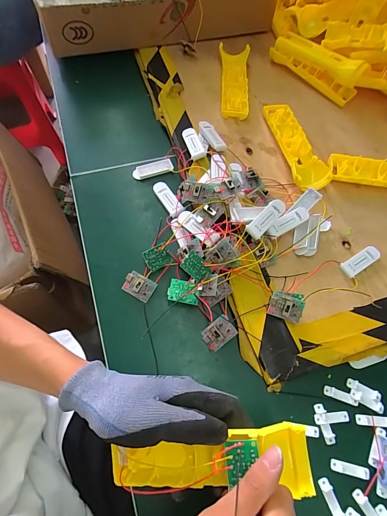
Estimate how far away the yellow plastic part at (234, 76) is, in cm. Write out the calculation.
Edge pixels: (246, 45), (245, 119)
Actual span ≈ 12.3 cm
Span in the image = √((246 - 245)² + (119 - 45)²) = 74 px
Focal length ≈ 300 px
Distance from the camera = focal length · actual span / span in the image = 300 · 12.3 / 74 = 49.9 cm
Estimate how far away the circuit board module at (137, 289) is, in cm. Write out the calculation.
Edge pixels: (125, 278), (152, 294)
Actual span ≈ 3.8 cm
Span in the image = √((152 - 125)² + (294 - 278)²) = 31 px
Distance from the camera = focal length · actual span / span in the image = 300 · 3.8 / 31 = 36.8 cm
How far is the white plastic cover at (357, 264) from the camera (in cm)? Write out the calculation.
Edge pixels: (344, 272), (377, 249)
Actual span ≈ 5.1 cm
Span in the image = √((377 - 344)² + (272 - 249)²) = 40 px
Distance from the camera = focal length · actual span / span in the image = 300 · 5.1 / 40 = 38.2 cm
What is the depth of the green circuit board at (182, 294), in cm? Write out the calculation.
Edge pixels: (167, 292), (198, 299)
Actual span ≈ 3.7 cm
Span in the image = √((198 - 167)² + (299 - 292)²) = 32 px
Distance from the camera = focal length · actual span / span in the image = 300 · 3.7 / 32 = 34.7 cm
